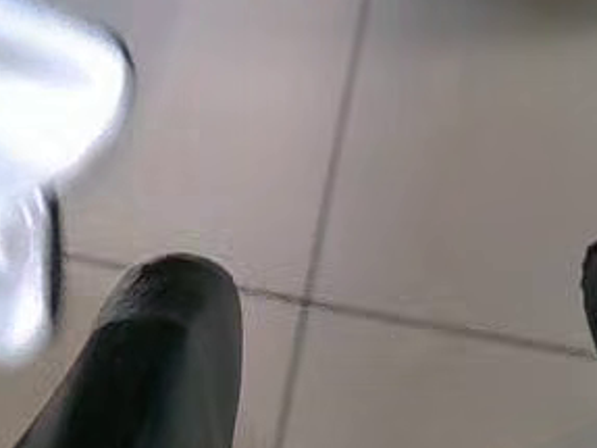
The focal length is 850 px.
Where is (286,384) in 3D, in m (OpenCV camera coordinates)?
(-0.009, 0.131, 0.689)

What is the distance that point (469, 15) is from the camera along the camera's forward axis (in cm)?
72.1

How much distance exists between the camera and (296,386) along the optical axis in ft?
2.245

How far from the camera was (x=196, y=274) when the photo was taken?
9.2 cm

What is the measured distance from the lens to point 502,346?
625 mm

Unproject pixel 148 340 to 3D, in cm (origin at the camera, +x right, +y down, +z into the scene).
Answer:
(-1.3, 1.0, 7.3)

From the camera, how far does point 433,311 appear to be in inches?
25.56

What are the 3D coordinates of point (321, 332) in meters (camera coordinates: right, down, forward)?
(0.019, 0.088, 0.683)

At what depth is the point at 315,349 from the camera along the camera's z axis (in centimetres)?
68.2

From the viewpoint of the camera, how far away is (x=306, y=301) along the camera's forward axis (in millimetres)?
694

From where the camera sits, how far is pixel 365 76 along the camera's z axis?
72.9 cm

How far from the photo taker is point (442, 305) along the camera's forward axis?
648 millimetres
